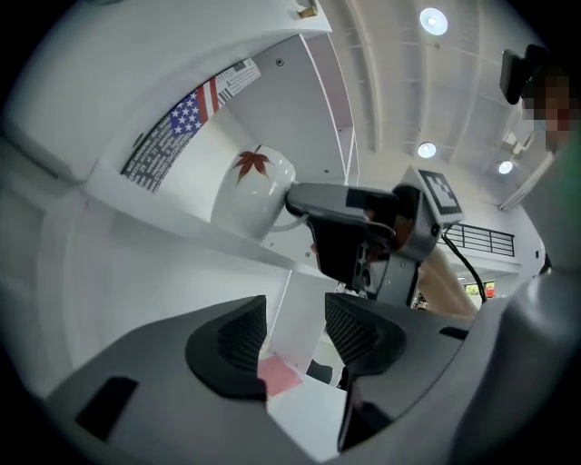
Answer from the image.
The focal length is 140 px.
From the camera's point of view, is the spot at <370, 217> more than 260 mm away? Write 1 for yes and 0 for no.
0
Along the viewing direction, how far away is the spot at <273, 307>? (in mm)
It's 612 mm away.
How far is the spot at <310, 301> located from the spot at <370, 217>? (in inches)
roughly 24.0 in
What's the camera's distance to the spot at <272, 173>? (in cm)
Depth: 12.4 cm.
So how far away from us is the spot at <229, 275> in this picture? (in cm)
38.6 cm.
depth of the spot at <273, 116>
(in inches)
Roughly 11.0 in from the viewpoint.
